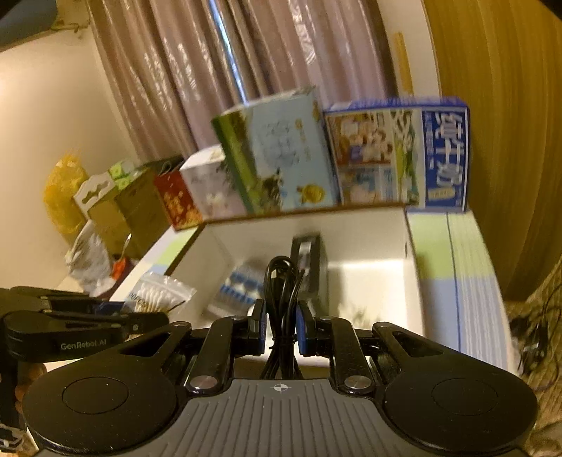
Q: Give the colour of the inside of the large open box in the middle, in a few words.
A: White
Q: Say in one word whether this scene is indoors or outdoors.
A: Indoors
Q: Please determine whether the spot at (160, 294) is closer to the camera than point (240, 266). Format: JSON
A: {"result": true}
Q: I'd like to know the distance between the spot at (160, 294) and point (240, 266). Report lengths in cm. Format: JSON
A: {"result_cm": 26.1}
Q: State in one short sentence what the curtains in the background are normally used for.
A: They are used to cover a window and block out light.
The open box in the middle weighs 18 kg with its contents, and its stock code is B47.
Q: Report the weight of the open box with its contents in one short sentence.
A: The open box weighs 18 kg with its contents.
